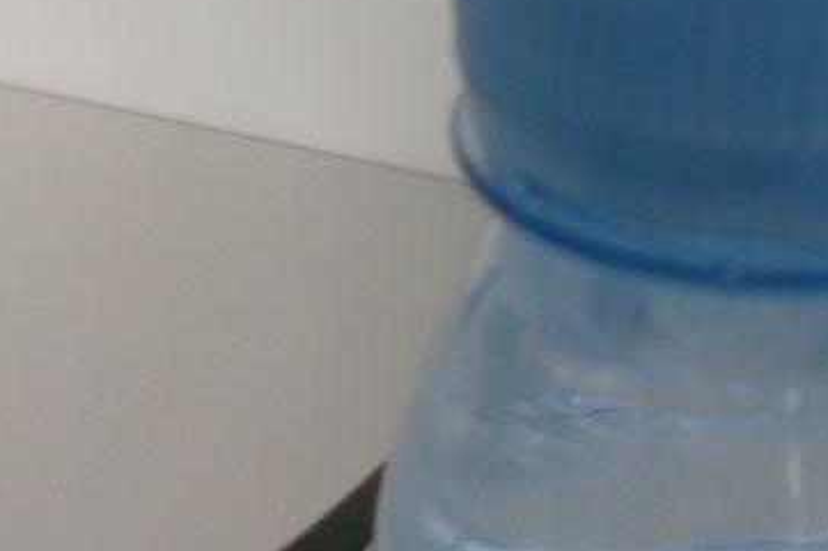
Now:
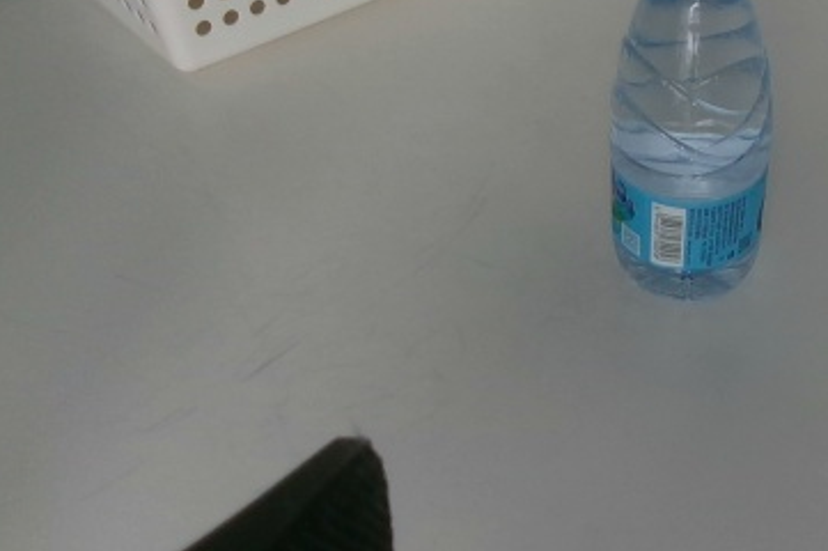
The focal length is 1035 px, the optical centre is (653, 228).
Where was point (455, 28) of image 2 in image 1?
out of view
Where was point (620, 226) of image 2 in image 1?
out of view
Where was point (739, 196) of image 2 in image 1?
out of view
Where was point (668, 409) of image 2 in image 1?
out of view
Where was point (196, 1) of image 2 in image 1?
out of view
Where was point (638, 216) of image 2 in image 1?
out of view
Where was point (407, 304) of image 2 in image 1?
out of view
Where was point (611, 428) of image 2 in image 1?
out of view
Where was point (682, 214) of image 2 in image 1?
out of view
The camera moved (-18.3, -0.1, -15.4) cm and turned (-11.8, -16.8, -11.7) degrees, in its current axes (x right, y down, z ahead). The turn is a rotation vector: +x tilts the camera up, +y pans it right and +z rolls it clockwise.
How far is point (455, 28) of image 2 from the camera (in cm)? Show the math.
Match in image 1: out of view, so can't triangulate
Depth by eye ~ 60.6 cm
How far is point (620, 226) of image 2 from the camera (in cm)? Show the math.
Match in image 1: out of view, so can't triangulate
Depth by eye ~ 44.1 cm
